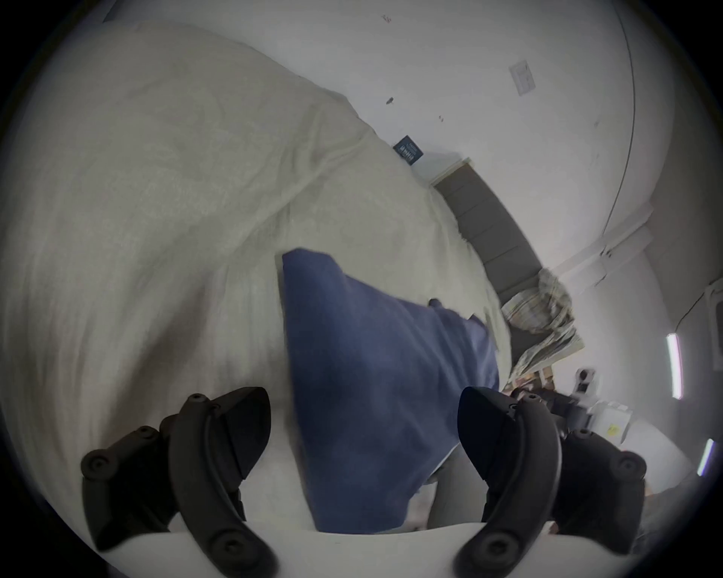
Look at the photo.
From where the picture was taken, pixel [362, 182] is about 31.8 cm away.
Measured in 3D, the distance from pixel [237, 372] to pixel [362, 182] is 31.8 cm.
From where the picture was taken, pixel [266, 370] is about 10.4 cm away.
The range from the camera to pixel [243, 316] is 10.6 cm.
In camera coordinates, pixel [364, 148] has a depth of 43.8 cm.
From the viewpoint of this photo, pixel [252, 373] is 9.7 cm away.
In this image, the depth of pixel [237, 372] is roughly 9.1 cm.
